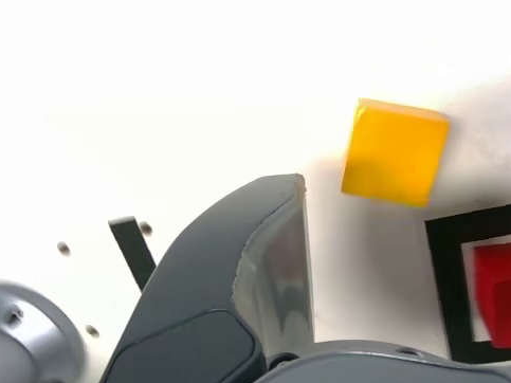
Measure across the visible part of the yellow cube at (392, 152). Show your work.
Physical span ≈ 4.0 cm
Opposite edges: (350, 145), (438, 161)
Apparent span = √((438 − 350)² + (161 − 145)²) = 89 px
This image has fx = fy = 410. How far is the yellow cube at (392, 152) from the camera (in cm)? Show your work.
Depth = focal length × physical span ÷ apparent span = 410 × 4.0 ÷ 89 = 18.4 cm
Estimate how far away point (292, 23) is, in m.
0.206
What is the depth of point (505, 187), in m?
0.222
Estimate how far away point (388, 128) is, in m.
0.179
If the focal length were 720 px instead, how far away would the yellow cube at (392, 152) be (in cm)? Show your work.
Depth = focal length × physical span ÷ apparent span = 720 × 4.0 ÷ 89 = 32.4 cm
